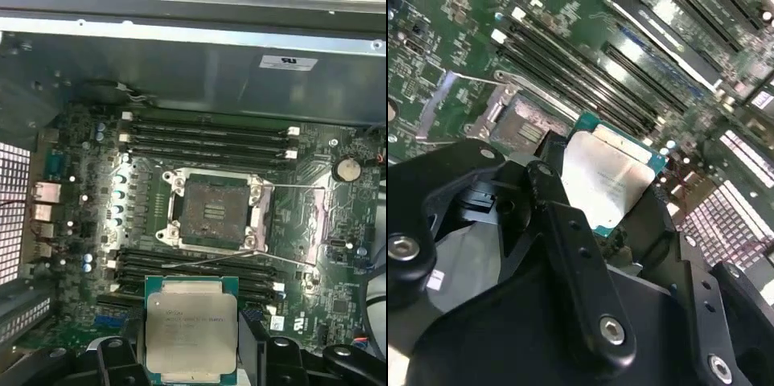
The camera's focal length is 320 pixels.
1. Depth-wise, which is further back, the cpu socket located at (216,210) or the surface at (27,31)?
cpu socket located at (216,210)
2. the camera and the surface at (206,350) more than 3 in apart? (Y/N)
Y
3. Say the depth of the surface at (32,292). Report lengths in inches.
10.5
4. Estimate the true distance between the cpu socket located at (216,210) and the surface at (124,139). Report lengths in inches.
4.2
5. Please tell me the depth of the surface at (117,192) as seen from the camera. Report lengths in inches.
11.6
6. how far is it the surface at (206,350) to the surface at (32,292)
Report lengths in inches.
7.5
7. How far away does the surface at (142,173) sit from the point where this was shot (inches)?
11.6
